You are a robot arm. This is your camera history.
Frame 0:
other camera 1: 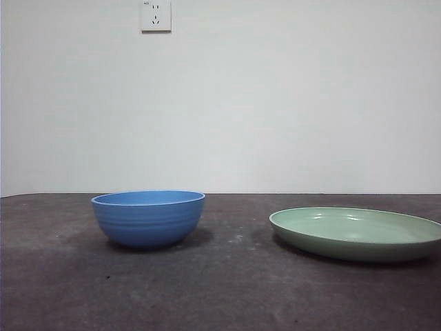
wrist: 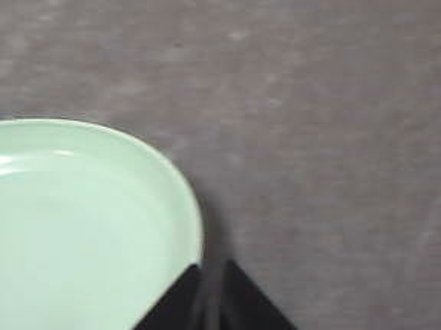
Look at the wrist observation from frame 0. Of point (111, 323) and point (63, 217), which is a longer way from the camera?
Point (63, 217)

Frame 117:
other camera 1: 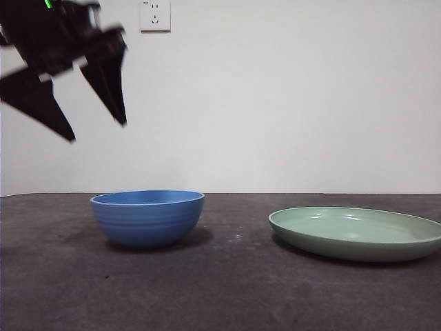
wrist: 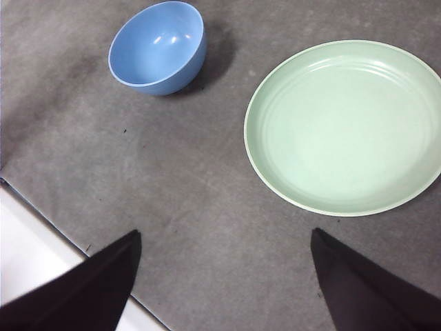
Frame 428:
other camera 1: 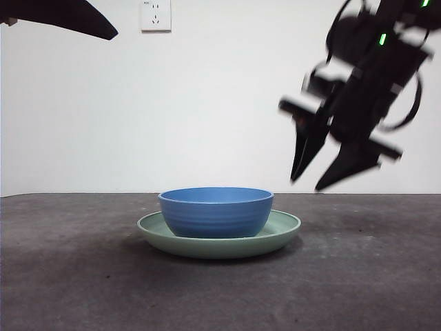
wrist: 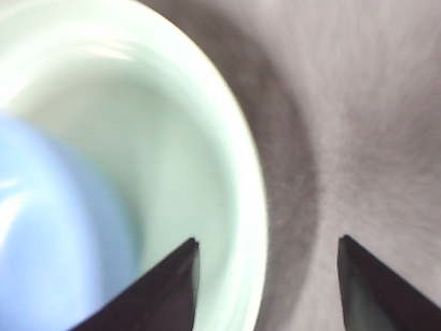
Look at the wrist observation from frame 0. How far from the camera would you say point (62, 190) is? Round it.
Around 0.33 metres

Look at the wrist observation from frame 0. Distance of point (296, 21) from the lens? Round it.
Around 0.46 metres

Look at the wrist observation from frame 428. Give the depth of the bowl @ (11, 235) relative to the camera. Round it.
Around 0.23 metres

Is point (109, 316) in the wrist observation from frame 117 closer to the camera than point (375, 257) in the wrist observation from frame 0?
Yes

